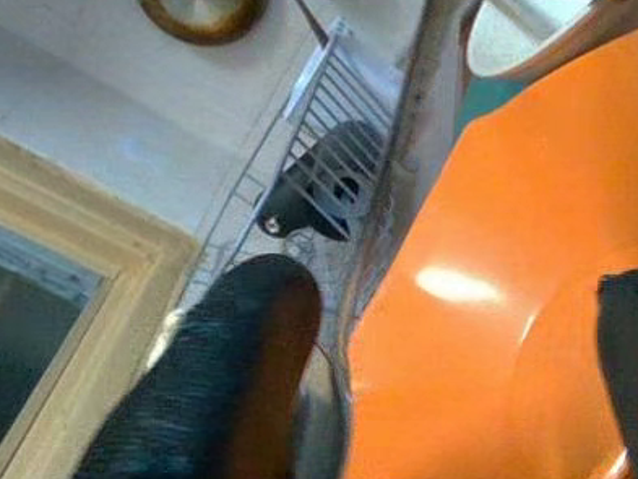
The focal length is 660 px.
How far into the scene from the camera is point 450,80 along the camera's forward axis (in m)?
0.561

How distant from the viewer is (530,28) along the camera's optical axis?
28.9 centimetres

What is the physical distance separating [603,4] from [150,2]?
0.613 m

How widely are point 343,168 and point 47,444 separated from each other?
1.063 ft

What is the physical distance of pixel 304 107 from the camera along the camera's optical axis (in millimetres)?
577

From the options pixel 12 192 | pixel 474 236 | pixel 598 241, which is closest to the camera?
pixel 598 241

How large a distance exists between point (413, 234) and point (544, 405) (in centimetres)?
9.9

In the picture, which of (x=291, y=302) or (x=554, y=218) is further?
(x=554, y=218)

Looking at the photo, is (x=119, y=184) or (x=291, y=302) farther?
(x=119, y=184)

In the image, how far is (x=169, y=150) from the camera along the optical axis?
819mm

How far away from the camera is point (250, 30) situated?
0.758 metres

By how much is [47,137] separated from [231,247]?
0.752 feet

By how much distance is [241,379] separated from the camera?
0.229 ft

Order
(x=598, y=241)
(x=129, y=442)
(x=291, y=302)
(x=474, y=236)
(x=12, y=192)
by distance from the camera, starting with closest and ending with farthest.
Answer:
(x=129, y=442) → (x=291, y=302) → (x=598, y=241) → (x=474, y=236) → (x=12, y=192)

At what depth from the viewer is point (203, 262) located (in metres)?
0.725

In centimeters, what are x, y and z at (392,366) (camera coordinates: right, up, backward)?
(3.1, -5.3, -27.4)

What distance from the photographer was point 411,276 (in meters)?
0.289

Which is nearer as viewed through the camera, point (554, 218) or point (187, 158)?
point (554, 218)

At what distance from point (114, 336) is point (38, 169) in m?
0.211

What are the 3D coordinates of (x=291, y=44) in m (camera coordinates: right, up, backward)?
(-0.030, 0.223, -0.764)

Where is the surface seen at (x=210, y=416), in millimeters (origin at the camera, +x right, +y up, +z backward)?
(-10, -17, -65)

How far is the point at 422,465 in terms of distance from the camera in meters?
0.235

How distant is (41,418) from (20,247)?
0.657 ft
